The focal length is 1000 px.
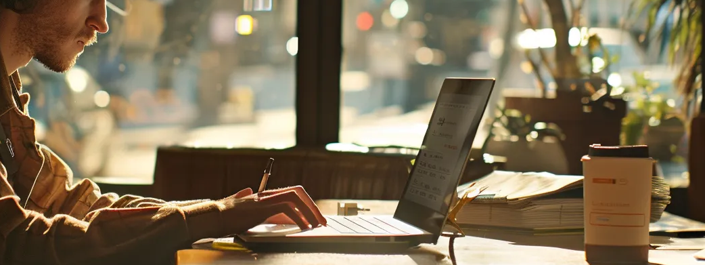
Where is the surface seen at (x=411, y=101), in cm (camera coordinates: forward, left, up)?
(399, -23, 12)

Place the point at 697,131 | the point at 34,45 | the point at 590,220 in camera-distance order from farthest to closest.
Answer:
the point at 697,131 → the point at 34,45 → the point at 590,220

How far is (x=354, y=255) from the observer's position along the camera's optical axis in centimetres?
149

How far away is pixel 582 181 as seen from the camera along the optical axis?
1.82 meters

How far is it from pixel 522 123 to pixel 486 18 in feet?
1.48

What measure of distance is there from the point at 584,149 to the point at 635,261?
94.2 inches

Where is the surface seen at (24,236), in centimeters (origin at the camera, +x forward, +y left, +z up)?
(140, 47, -15)

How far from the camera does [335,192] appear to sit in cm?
309

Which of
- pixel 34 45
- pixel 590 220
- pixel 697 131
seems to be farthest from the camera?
pixel 697 131

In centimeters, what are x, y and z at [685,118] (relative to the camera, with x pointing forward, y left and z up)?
(400, -131, 5)

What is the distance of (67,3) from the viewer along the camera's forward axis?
1764 millimetres

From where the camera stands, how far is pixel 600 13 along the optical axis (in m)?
3.97

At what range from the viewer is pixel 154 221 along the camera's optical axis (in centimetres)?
147

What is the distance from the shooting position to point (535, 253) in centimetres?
158

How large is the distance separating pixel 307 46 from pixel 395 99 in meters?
0.41

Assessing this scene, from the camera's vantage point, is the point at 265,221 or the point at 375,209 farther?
the point at 375,209

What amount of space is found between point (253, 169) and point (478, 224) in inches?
52.7

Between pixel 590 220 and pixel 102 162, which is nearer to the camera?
pixel 590 220

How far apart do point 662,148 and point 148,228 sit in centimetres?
297

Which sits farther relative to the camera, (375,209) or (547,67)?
(547,67)

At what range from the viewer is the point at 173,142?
12.9 ft

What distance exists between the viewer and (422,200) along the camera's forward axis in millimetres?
1704

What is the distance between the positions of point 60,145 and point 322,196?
1342 mm
